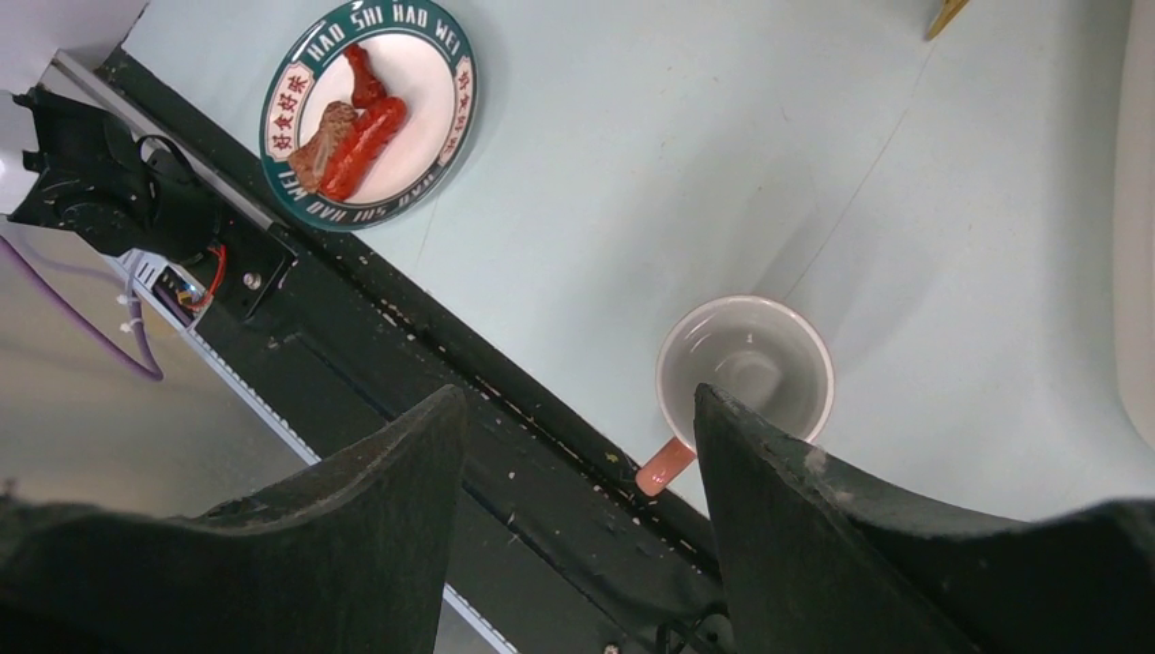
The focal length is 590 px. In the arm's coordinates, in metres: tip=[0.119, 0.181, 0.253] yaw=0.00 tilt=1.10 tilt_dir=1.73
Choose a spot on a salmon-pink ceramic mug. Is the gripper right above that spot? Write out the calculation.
Salmon-pink ceramic mug: at (744, 346)
Going straight down, the gripper lands at: (668, 416)
Offset right in the picture ~ 0.033 m
Offset up in the picture ~ 0.044 m
Picture right, in the arm's axes = (cos(yaw), sin(yaw)) = (cos(0.00), sin(0.00)) = (1.000, 0.000)
Picture up, in the arm's axes = (-sin(yaw), cos(yaw)) = (0.000, 1.000)
Move = offset right * picture right + offset up * picture up = 0.033 * (1.000, 0.000) + 0.044 * (0.000, 1.000) = (0.033, 0.044) m
New position = tip + move = (0.119, 0.181) + (0.033, 0.044) = (0.152, 0.225) m
Length of the move = sqrt(0.033**2 + 0.044**2) = 0.055 m
Lined up (within 0.02 m)? 0.055 >= 0.02, so no
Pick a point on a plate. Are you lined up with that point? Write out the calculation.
Plate: at (410, 37)
Going straight down, the gripper lands at: (668, 416)
Offset right in the picture ~ -0.215 m
Offset up in the picture ~ 0.309 m
Picture right, in the arm's axes = (cos(yaw), sin(yaw)) = (cos(0.00), sin(0.00)) = (1.000, 0.000)
Picture up, in the arm's axes = (-sin(yaw), cos(yaw)) = (0.000, 1.000)
Move = offset right * picture right + offset up * picture up = -0.215 * (1.000, 0.000) + 0.309 * (0.000, 1.000) = (-0.215, 0.309) m
New position = tip + move = (0.119, 0.181) + (-0.215, 0.309) = (-0.096, 0.490) m
Length of the move = sqrt((-0.215)**2 + 0.309**2) = 0.376 m
Lined up (within 0.02 m)? 0.376 >= 0.02, so no
